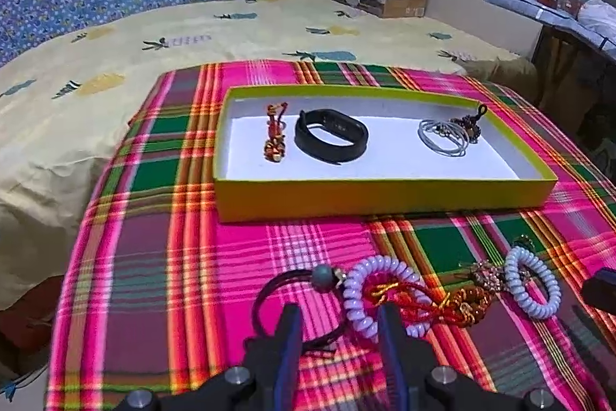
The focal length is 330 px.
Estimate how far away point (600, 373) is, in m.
0.151
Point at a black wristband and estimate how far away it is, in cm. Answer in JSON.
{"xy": [341, 125], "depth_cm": 28.2}
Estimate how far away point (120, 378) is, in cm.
12.2
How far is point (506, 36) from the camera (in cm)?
111.9
